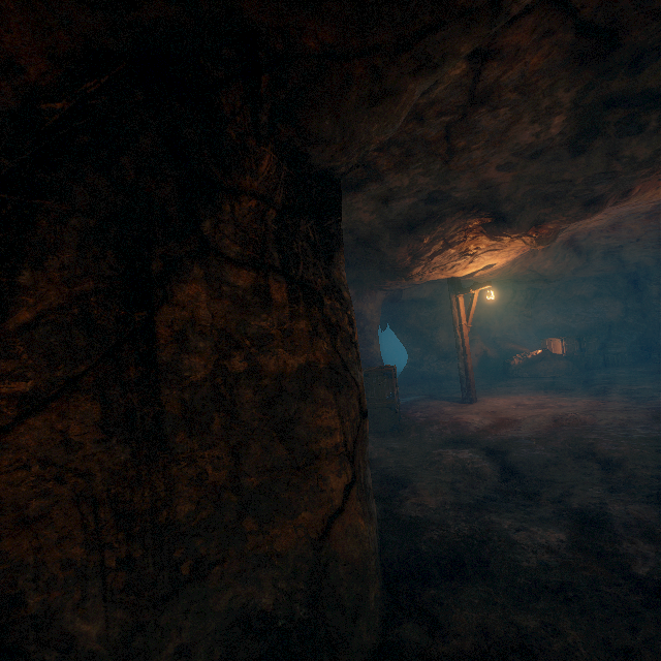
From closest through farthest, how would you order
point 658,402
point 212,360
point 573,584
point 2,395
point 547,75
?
point 2,395 → point 212,360 → point 573,584 → point 547,75 → point 658,402

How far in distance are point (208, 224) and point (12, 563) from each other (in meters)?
2.78

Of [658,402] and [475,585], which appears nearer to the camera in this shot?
[475,585]

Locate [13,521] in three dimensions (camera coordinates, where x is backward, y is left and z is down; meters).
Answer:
(-2.21, 2.11, 1.27)

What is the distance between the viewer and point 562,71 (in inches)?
146

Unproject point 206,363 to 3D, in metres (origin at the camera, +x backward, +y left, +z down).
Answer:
(-2.81, 1.06, 0.28)

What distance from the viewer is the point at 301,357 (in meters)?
3.25

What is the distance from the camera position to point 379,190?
5.83m

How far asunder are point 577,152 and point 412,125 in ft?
10.2

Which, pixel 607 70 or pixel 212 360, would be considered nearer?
pixel 212 360

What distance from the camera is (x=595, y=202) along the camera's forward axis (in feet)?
22.3

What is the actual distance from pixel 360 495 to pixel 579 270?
54.3 feet

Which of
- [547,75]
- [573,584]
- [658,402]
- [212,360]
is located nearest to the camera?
[212,360]

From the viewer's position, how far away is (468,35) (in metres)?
2.35

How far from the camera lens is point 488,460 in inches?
246

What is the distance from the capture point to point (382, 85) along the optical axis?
2674mm

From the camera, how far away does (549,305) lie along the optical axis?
20859 millimetres

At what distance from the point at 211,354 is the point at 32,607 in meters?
2.12

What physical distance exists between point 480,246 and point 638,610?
8.30 m

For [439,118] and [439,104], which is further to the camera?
[439,118]

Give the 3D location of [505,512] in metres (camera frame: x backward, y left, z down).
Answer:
(-4.46, -2.36, 2.46)

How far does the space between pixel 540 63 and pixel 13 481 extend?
5.96 m

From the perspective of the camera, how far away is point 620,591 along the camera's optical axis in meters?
2.97
